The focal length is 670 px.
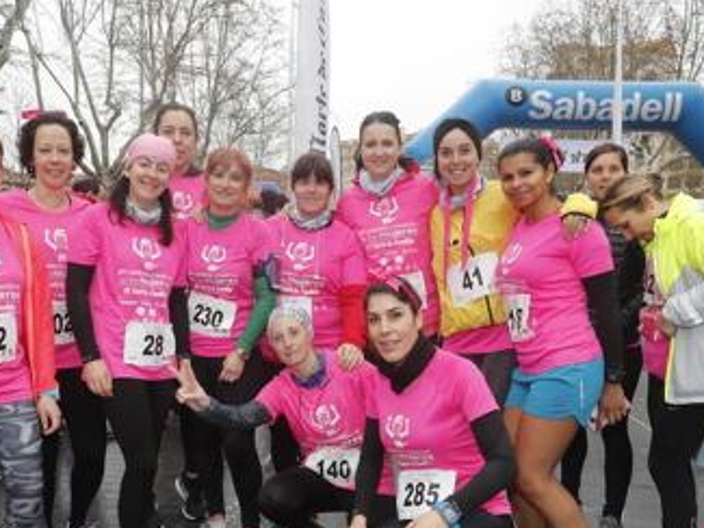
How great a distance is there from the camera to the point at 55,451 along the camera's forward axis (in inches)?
124

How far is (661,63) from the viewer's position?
2546 centimetres

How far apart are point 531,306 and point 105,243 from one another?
69.0 inches

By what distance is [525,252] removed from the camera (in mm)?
2759

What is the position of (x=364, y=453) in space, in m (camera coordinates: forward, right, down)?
(2.56, 0.05, 0.73)

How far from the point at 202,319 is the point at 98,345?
506 mm

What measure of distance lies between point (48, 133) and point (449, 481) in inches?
87.8

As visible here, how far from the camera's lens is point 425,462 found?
2474 millimetres

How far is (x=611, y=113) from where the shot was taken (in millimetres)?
11012

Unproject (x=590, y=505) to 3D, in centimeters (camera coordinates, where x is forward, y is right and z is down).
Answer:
(415, 143, 147)

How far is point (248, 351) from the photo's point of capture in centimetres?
303

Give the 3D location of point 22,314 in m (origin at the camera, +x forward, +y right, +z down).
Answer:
(2.52, -1.28, 0.20)

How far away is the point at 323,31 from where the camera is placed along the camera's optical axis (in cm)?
864

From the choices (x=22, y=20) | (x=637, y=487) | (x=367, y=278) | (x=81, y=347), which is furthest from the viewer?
(x=22, y=20)

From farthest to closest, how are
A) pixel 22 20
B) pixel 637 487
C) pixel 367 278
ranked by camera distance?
pixel 22 20, pixel 637 487, pixel 367 278

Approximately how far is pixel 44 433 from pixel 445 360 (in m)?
1.61

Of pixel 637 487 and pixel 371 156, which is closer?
pixel 371 156

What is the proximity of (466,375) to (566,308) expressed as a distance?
0.58m

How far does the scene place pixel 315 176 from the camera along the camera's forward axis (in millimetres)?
3081

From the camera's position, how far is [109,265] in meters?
2.72

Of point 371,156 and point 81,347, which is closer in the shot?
point 81,347

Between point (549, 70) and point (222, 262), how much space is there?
2792 centimetres

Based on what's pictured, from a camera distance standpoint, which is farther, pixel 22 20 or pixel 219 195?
pixel 22 20
